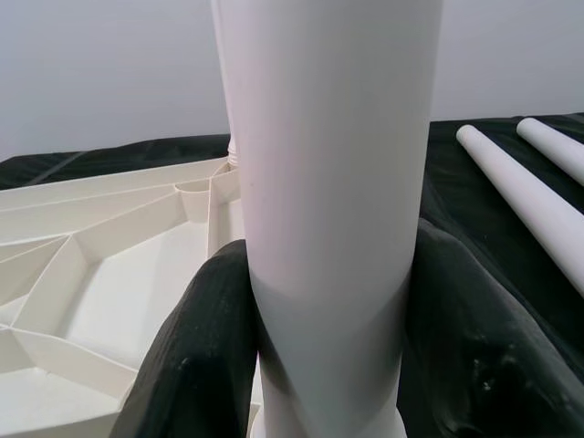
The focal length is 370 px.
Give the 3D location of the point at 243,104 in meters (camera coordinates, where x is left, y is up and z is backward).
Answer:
(0.008, 0.018, -0.061)

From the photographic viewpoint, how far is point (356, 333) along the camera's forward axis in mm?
70

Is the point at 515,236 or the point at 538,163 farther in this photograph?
the point at 538,163

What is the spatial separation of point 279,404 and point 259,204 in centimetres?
4.7

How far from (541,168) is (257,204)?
1.791 ft

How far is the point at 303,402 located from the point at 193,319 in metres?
0.033

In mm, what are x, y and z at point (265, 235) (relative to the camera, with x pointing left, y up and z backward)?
(5, -4, -66)

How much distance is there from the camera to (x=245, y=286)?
0.072m

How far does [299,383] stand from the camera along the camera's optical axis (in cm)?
7.6

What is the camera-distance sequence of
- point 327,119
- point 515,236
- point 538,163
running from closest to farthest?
1. point 327,119
2. point 515,236
3. point 538,163

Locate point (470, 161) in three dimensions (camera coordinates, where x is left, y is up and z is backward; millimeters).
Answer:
(-262, 79, -542)

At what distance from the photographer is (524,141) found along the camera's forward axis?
569 mm

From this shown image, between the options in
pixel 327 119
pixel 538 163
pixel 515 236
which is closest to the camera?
pixel 327 119

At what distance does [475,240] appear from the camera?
364mm

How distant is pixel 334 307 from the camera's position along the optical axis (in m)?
0.068

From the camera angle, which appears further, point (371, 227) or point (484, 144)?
point (484, 144)

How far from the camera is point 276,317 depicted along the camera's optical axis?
0.072m

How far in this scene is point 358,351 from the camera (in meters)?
0.072

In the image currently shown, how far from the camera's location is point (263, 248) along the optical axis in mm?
68

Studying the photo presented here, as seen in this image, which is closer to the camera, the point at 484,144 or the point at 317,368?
the point at 317,368

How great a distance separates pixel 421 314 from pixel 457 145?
593mm

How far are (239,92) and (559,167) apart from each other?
54.9 centimetres
